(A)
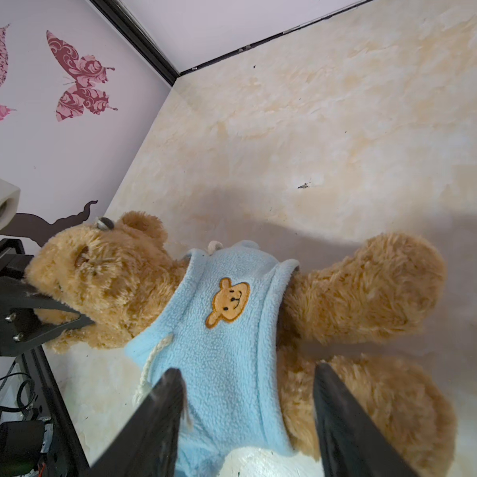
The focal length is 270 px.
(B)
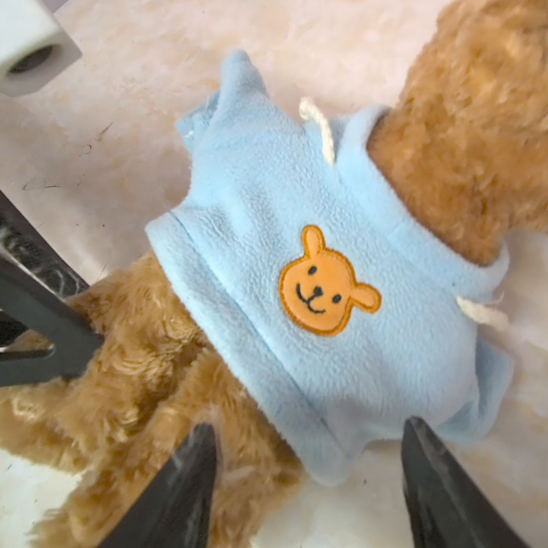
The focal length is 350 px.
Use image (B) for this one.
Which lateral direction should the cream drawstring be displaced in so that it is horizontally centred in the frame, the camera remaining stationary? left
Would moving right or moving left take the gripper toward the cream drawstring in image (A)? left
